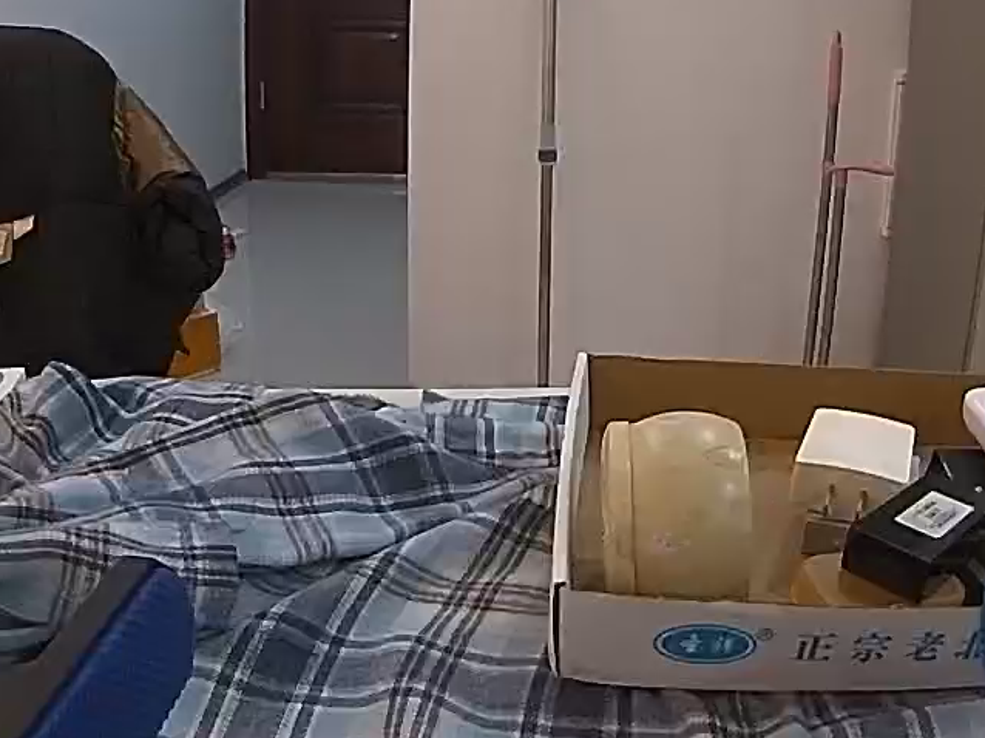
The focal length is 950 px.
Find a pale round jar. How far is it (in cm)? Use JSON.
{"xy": [678, 505], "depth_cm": 28.4}
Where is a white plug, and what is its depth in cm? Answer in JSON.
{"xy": [854, 459], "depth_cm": 35.5}
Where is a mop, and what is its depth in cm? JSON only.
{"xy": [548, 108], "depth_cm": 173.4}
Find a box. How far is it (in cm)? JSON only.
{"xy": [837, 643], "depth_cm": 27.5}
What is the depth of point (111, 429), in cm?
41.4
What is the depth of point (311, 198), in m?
4.017
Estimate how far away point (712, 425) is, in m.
0.308
